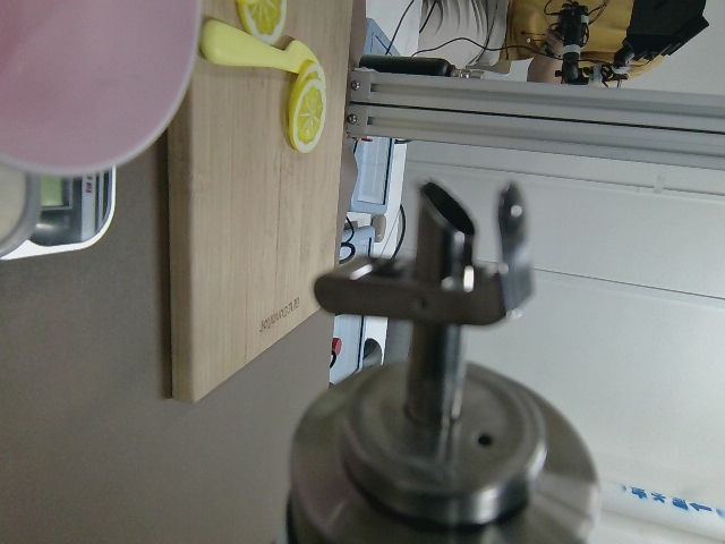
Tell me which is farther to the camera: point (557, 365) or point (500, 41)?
point (557, 365)

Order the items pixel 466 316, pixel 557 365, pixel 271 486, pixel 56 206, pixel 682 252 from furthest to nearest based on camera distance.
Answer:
pixel 557 365 → pixel 682 252 → pixel 271 486 → pixel 56 206 → pixel 466 316

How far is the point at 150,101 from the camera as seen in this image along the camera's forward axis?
11.4cm

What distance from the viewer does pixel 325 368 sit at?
24.42 inches

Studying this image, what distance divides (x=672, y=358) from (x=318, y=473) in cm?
251.4

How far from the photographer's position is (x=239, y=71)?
1.058ft

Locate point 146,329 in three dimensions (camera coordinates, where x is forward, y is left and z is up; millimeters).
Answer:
(305, 127, -34)

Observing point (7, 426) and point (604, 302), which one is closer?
point (7, 426)

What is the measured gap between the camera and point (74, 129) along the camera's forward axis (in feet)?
0.350

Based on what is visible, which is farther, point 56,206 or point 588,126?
point 588,126

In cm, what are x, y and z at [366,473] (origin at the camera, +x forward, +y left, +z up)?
(17.2, -0.1, -6.6)

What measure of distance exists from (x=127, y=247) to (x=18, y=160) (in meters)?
0.210

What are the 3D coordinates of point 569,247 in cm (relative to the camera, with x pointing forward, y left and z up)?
(230.7, -90.4, 10.0)

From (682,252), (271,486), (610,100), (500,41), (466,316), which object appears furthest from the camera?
(682,252)

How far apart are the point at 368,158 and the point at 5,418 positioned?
0.715 metres

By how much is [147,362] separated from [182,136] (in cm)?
13.3

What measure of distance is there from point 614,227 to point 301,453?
7.629 ft

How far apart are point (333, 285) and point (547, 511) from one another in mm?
109

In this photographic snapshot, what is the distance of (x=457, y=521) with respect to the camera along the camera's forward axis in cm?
15.9

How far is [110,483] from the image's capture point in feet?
0.973

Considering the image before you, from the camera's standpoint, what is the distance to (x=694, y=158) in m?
0.457

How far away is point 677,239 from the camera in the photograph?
2.174m

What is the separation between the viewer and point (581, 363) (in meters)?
2.395
